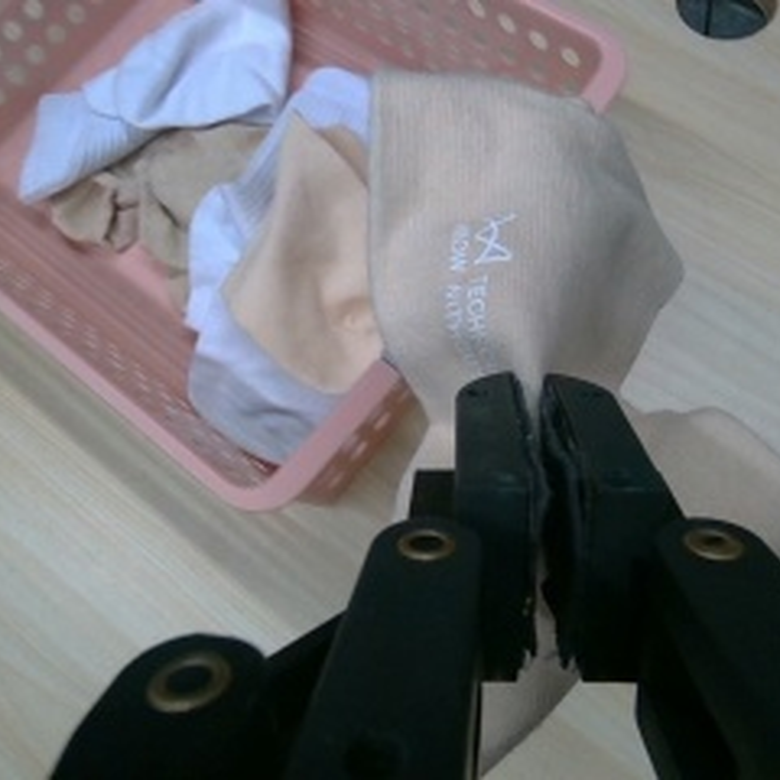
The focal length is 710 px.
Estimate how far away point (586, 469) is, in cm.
8.0
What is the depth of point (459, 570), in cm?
6.8
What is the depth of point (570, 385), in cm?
10.8
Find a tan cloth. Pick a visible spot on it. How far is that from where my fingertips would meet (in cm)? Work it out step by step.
Where the fingertips would meet: pixel (522, 431), depth ≈ 11.2 cm
Tan cloth: pixel (297, 281), depth ≈ 28.8 cm
Ahead = object depth - fingertip depth = 28.8 - 11.2 = 17.6 cm
Right of the fingertips ≈ -7.8 cm
Down from the fingertips ≈ -5.1 cm
Total distance = √(ahead² + right² + down²) = √(17.6² + (-7.8)² + (-5.1)²) = 19.9 cm
